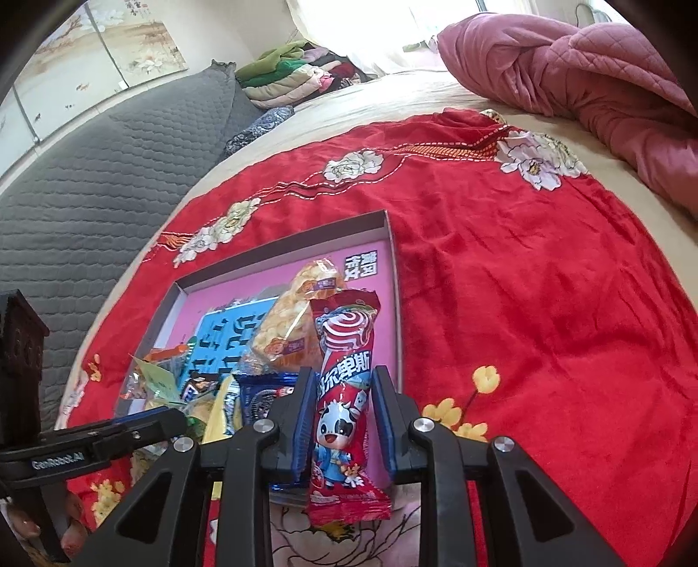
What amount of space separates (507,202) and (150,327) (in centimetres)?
43.4

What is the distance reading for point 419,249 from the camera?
214 millimetres

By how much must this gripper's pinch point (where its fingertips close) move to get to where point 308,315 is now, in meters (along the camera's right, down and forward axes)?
(-0.024, -0.030, 0.034)

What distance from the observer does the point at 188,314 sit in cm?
30.5

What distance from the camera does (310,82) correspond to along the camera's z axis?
4.111 ft

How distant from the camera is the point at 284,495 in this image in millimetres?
113

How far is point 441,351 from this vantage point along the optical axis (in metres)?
0.16

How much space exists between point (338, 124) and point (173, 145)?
2.470ft

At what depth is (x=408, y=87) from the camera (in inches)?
28.44

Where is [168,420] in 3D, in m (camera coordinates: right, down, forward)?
(-0.110, 0.072, 0.129)

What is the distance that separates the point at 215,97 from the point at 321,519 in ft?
5.58

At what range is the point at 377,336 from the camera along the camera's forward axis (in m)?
0.18

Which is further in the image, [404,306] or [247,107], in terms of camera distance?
[247,107]

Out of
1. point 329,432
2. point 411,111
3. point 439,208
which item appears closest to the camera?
point 329,432

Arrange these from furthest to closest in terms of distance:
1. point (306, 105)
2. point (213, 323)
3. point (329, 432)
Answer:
point (306, 105)
point (213, 323)
point (329, 432)

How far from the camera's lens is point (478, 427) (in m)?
0.12

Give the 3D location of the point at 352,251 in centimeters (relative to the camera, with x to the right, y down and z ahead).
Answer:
(0.6, -5.2, 25.4)

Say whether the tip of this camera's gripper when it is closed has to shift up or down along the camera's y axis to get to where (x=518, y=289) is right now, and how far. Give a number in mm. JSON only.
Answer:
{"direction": "up", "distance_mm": 48}

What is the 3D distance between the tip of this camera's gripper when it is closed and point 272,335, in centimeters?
5.8

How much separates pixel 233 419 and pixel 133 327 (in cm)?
33.4

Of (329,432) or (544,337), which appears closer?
(329,432)

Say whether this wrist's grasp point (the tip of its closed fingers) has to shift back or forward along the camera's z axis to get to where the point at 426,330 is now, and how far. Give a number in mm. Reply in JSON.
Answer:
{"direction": "forward", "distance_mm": 43}

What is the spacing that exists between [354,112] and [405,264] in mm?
714

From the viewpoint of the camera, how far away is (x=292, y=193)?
0.37m

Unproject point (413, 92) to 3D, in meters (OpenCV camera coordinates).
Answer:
(0.219, -0.691, 0.647)

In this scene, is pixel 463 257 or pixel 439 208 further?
pixel 439 208

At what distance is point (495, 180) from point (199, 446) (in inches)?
12.85
